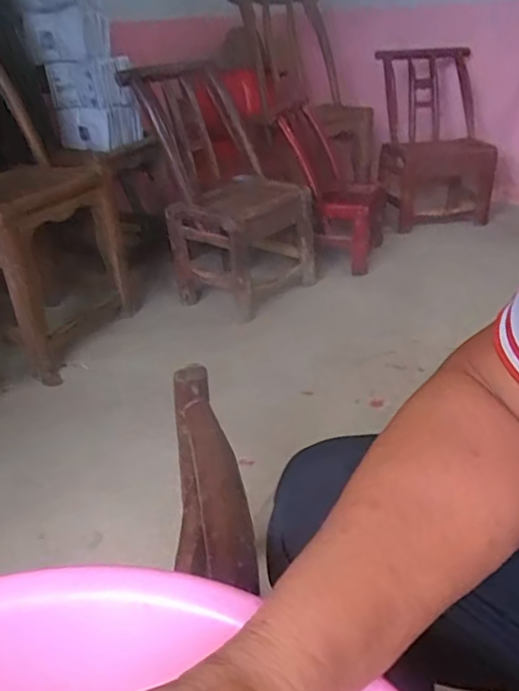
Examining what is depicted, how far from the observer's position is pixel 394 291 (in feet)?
6.991

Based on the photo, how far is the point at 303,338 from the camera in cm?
183.1

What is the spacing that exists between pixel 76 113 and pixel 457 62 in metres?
1.682

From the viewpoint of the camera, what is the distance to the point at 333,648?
221 mm

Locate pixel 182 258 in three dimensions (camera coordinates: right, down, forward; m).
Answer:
(-0.243, -0.274, 1.817)

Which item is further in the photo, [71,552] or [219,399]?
[219,399]

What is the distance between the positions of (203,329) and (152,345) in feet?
0.542

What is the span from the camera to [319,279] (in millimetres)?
1916

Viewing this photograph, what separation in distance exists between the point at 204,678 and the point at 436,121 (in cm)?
264.2

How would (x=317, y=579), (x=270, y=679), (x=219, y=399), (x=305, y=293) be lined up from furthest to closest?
1. (x=305, y=293)
2. (x=219, y=399)
3. (x=317, y=579)
4. (x=270, y=679)

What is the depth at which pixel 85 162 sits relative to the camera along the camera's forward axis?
1.549m

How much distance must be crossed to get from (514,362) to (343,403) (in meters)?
1.089

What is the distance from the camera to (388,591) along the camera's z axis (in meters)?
0.245

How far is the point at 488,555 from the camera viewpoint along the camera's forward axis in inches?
11.11

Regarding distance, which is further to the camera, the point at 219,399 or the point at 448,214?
the point at 448,214

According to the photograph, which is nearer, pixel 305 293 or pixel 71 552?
pixel 71 552

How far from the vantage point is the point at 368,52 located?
2512 mm

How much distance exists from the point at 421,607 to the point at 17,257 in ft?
4.034

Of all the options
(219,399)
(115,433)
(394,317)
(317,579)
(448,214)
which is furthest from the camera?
(448,214)

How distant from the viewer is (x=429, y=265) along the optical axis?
2.260 metres

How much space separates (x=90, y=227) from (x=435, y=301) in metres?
1.285

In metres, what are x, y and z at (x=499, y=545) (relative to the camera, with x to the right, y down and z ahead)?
(0.121, 0.101, 0.287)

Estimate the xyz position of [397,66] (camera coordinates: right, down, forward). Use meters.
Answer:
(0.593, -1.202, 2.511)
